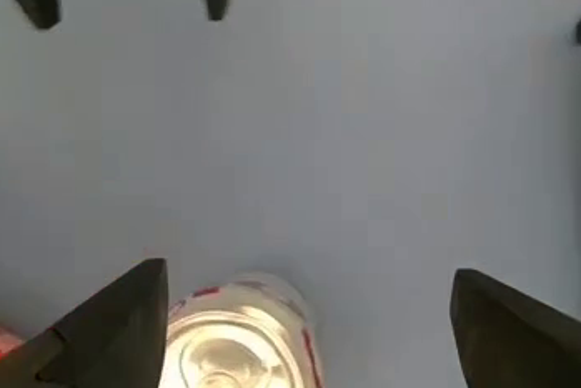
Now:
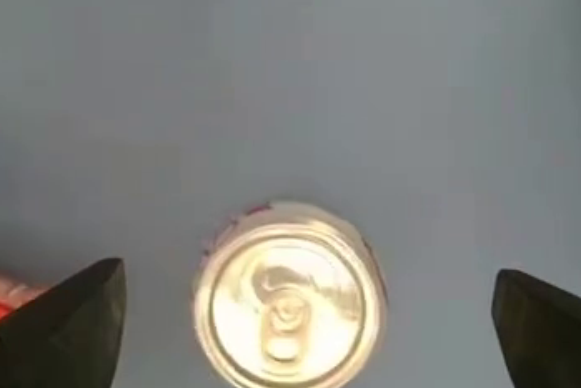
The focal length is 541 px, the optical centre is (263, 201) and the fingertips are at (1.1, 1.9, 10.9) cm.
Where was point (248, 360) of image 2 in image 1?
out of view
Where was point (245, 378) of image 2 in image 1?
out of view
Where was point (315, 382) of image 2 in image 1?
out of view
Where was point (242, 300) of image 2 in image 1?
[179, 378]
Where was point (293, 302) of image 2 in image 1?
out of view
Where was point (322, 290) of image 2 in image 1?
[254, 381]
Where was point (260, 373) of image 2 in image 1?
out of view
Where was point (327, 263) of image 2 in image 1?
[263, 354]
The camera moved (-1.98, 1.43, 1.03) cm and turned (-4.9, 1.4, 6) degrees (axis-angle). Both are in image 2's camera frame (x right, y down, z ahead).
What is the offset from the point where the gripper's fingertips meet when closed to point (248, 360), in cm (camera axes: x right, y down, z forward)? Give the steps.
In image 1: out of view, so can't triangulate
Depth ~ 16.3 cm
Right of the camera = (x - centre x) * depth / focal length = (248 - 263) * 16.3 / 541 = -0.5 cm
Down from the camera = (y - centre y) * depth / focal length = (360 - 201) * 16.3 / 541 = 4.8 cm
From the fingertips = (right, down, depth) - fingertips = (-0.5, 4.8, 16.3) - (1.1, 1.9, 10.9) = (-1.6, 2.9, 5.4) cm
If I closed now, would that point be between the fingertips? no
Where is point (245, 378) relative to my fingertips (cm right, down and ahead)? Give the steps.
In image 1: out of view, so can't triangulate
Depth ~ 16.2 cm
Right of the camera = (x - centre x) * depth / focal length = (245 - 263) * 16.2 / 541 = -0.5 cm
Down from the camera = (y - centre y) * depth / focal length = (378 - 201) * 16.2 / 541 = 5.3 cm
From the fingertips = (right, down, depth) - fingertips = (-0.5, 5.3, 16.2) - (1.1, 1.9, 10.9) = (-1.6, 3.4, 5.3) cm
If I closed now, would that point be between the fingertips? no
